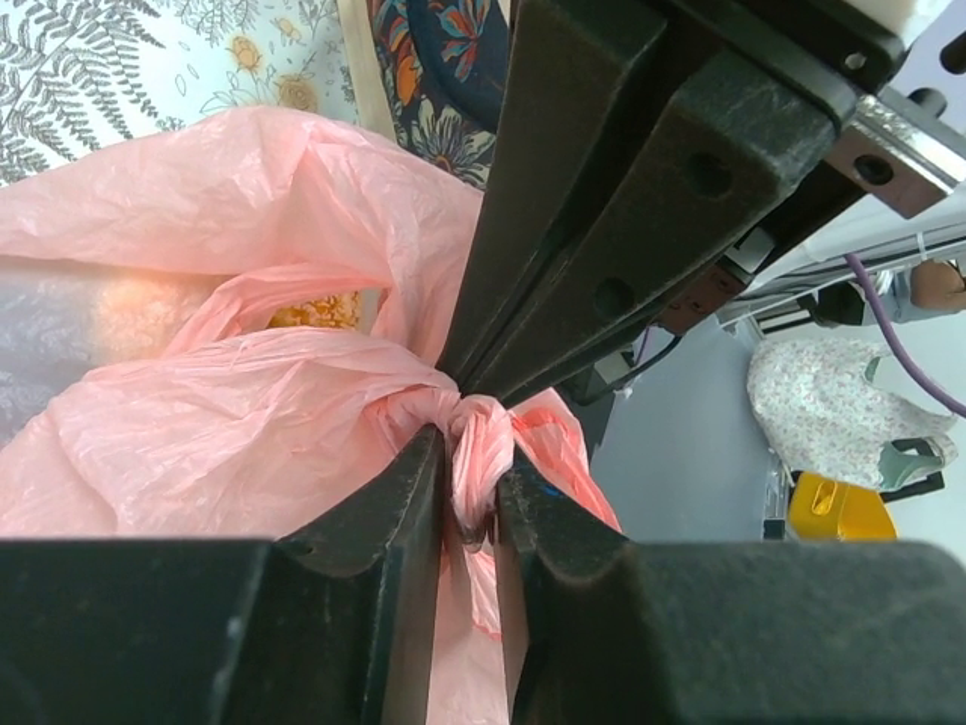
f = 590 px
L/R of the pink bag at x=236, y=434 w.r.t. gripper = Left
